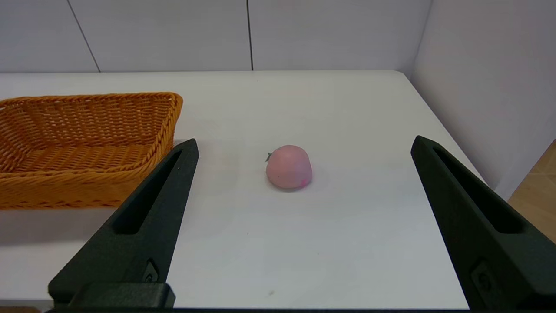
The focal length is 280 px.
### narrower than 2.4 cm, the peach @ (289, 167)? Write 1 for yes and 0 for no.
0

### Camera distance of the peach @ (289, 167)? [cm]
34.5

